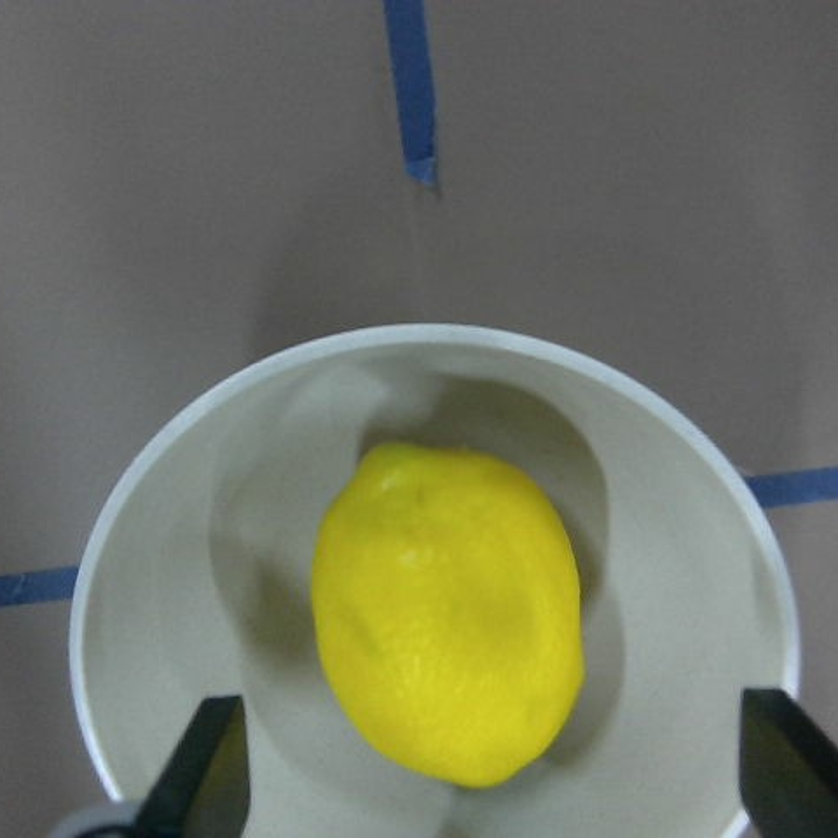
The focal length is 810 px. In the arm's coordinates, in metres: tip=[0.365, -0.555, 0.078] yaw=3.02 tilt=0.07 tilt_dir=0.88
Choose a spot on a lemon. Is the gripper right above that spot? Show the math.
Lemon: pixel (446, 611)
Where the gripper would land: (484, 657)
Gap right in the picture ≈ -0.008 m
Gap up in the picture ≈ 0.010 m
Picture right, in the arm's axes = (cos(yaw), sin(yaw)) = (cos(3.02), sin(3.02)) = (-0.993, 0.121)
Picture up, in the arm's axes = (-sin(yaw), cos(yaw)) = (-0.121, -0.993)
Move = gap right × picture right + gap up × picture up = -0.008 × (-0.993, 0.121) + 0.010 × (-0.121, -0.993) = (0.007, -0.011) m
New position = tip + move = (0.365, -0.555) + (0.007, -0.011) = (0.372, -0.566) m
Distance to move = √(0.007² + (-0.011)²) = 0.013 m
Lined up (within 0.02 m)? 0.013 < 0.02, so yes
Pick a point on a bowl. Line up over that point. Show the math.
Bowl: pixel (147, 526)
Where the gripper would land: (484, 657)
Gap right in the picture ≈ -0.073 m
Gap up in the picture ≈ 0.033 m
Picture right, in the arm's axes = (cos(yaw), sin(yaw)) = (cos(3.02), sin(3.02)) = (-0.993, 0.121)
Picture up, in the arm's axes = (-sin(yaw), cos(yaw)) = (-0.121, -0.993)
Move = gap right × picture right + gap up × picture up = -0.073 × (-0.993, 0.121) + 0.033 × (-0.121, -0.993) = (0.068, -0.042) m
New position = tip + move = (0.365, -0.555) + (0.068, -0.042) = (0.433, -0.597) m
Distance to move = √(0.068² + (-0.042)²) = 0.080 m
Lined up before the move (within 0.02 m)? 0.080 ≥ 0.02, so no
